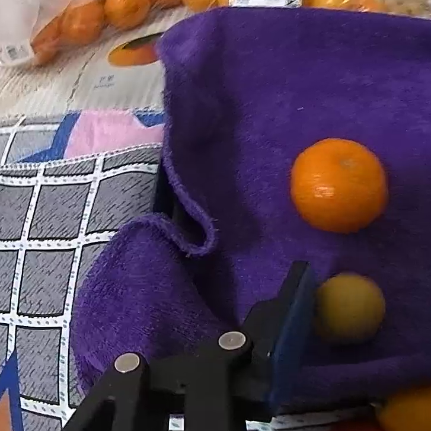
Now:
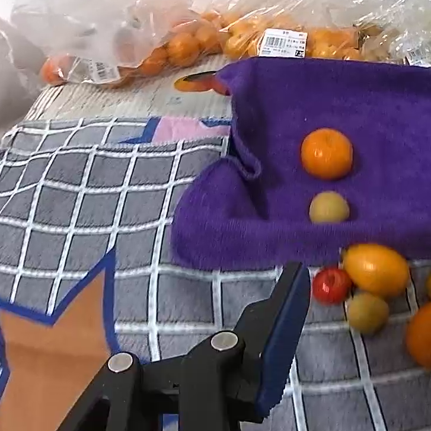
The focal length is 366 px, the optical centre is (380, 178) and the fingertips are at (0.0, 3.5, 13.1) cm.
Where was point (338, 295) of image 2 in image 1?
out of view
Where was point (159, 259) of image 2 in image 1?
[68, 395]
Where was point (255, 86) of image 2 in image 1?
[219, 54]
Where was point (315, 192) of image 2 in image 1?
[320, 259]
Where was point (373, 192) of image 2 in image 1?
[419, 251]
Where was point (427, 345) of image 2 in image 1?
out of view
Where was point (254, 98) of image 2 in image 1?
[216, 75]
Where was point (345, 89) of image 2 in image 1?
[364, 57]
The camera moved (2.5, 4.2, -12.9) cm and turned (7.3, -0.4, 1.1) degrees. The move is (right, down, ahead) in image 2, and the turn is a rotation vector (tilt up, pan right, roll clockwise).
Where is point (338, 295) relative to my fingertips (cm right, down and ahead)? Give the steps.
Match in image 1: out of view, so can't triangulate
Depth by eye ~ 21.1 cm
Right of the camera ~ -2.5 cm
Down from the camera ~ 7.0 cm
From the fingertips = (right, down, depth) - fingertips = (-2.5, 7.0, 21.1) - (0.0, 3.5, 13.1) = (-2.5, 3.5, 8.0) cm
Between the fingers? no
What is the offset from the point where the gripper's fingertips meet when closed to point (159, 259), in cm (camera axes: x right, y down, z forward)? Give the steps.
Match in image 1: (68, 395)
Lens distortion: too large to triangulate
Depth by eye ~ 20.0 cm
Right of the camera ~ -14.2 cm
Down from the camera ~ 5.2 cm
From the fingertips = (right, down, depth) - fingertips = (-14.2, 5.2, 20.0) - (0.0, 3.5, 13.1) = (-14.2, 1.7, 6.9) cm
Between the fingers? no
